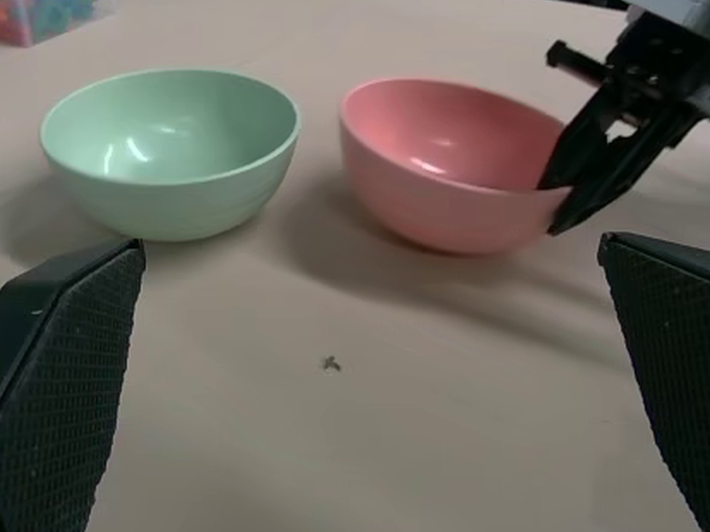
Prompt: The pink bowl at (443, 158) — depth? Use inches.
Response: 15.6 inches

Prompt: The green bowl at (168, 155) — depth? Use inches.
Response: 15.6 inches

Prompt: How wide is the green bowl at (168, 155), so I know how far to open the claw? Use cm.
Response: 11.2 centimeters

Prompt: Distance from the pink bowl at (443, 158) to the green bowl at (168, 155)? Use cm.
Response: 16.0 centimeters

